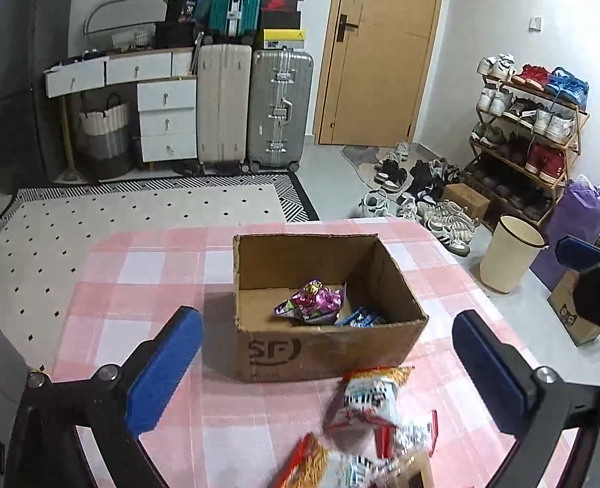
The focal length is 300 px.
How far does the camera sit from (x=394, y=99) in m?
2.74

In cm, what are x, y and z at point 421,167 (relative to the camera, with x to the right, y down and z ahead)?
(99.3, -62.6, 226.5)

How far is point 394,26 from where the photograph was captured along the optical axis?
2.23 metres

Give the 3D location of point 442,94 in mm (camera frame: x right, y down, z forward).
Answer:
(1458, -1542, 2565)

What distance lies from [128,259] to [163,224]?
108.9 centimetres

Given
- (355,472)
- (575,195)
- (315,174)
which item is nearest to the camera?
(355,472)

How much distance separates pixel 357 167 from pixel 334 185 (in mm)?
470

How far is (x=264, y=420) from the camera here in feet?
1.13

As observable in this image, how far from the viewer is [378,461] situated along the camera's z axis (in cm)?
26.6

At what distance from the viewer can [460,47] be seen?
2156mm

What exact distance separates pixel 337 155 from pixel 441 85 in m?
1.42

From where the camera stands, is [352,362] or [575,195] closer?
[352,362]

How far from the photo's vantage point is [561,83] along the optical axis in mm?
1068

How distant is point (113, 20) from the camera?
1.55m

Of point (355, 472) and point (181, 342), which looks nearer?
point (181, 342)

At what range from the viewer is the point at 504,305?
1289mm

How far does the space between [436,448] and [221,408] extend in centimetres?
29.8

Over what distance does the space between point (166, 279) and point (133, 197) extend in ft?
5.06

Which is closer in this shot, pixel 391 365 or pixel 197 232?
pixel 391 365

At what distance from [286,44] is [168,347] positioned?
86.19 inches

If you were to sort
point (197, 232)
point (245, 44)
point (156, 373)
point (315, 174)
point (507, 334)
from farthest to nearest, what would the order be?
point (315, 174), point (245, 44), point (197, 232), point (507, 334), point (156, 373)

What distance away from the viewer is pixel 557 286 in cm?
122.2

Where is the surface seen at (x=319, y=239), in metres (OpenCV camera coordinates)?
(0.031, -0.007, 0.470)
